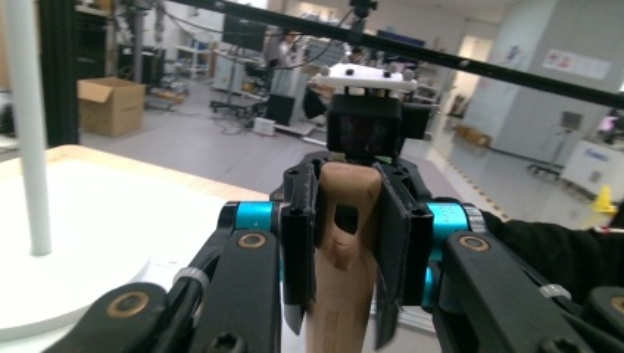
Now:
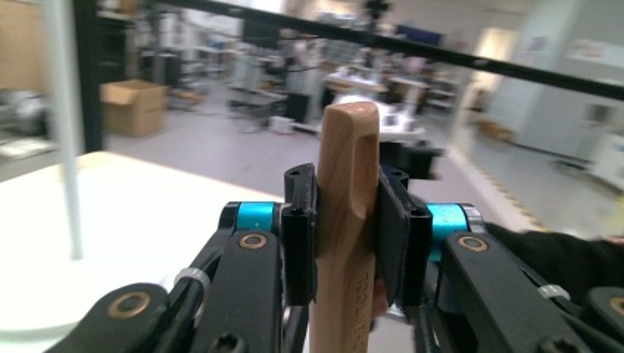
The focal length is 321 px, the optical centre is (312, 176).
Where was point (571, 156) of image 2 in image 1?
[546, 162]
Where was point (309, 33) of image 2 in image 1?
[295, 30]
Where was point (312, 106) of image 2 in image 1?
[296, 108]
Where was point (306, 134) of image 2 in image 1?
[290, 136]
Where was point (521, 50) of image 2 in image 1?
[501, 59]
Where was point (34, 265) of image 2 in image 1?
out of view
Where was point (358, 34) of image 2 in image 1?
[345, 32]
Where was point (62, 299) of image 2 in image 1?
[21, 302]
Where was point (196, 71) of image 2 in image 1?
[176, 71]
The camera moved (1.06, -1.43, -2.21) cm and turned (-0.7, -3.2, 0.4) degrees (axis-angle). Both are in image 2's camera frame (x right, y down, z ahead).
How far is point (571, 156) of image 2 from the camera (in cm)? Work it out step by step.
Same point in image 1: (546, 162)
Lens distortion: small
Without the rotation = (546, 162) rotated by (0.7, 3.2, -0.4) degrees = (575, 156)
Disparity in x = 575 - 571 = 4 px, too small to triangulate
Estimated depth ≈ 402.7 cm
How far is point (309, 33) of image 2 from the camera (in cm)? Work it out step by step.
Same point in image 1: (295, 30)
Lens distortion: small
Without the rotation = (295, 30) rotated by (0.7, 3.2, -0.4) degrees = (312, 26)
Disparity in y = 26 - 33 = -7 px, too small to triangulate
Estimated depth ≈ 104.0 cm
